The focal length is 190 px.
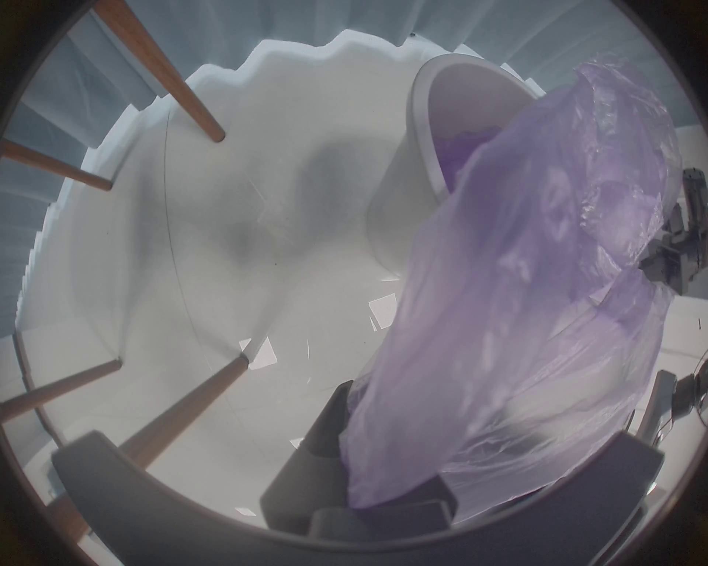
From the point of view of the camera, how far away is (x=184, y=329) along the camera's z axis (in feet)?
0.912

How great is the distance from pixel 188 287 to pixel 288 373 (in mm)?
239

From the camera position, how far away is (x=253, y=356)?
302 mm

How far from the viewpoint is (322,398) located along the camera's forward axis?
12.82 inches

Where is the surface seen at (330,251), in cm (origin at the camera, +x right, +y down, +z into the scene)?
(-3.8, -5.3, 31.2)

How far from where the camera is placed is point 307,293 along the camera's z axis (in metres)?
0.311

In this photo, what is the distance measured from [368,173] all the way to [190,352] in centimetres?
46.9

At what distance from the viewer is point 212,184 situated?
271mm

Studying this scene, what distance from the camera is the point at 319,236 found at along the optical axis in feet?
1.010

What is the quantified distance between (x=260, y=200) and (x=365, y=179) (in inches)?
7.25

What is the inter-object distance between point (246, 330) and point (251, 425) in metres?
0.212

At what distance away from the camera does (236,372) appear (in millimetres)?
247

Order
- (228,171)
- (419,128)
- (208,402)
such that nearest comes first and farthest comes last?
(419,128) → (208,402) → (228,171)

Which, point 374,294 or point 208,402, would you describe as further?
point 374,294

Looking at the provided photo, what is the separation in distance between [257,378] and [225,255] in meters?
0.226

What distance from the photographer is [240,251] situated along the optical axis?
0.289m

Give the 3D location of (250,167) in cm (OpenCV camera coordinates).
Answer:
(-18.4, -20.8, 28.1)

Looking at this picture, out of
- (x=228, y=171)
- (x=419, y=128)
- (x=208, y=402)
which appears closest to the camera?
(x=419, y=128)

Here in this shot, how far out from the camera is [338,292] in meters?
0.318

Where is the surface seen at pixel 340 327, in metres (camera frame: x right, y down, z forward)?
(-0.023, 0.073, 0.322)

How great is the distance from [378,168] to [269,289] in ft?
0.943

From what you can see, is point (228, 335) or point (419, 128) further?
point (228, 335)
